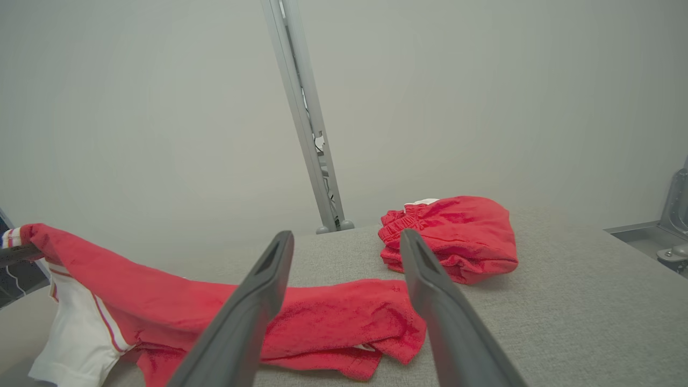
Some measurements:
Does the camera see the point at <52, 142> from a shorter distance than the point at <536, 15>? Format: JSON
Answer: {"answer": false}
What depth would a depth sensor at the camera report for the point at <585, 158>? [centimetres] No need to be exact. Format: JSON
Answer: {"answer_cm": 68}
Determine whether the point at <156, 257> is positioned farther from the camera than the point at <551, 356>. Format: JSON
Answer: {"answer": true}
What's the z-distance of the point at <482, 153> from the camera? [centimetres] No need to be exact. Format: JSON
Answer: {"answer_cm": 69}
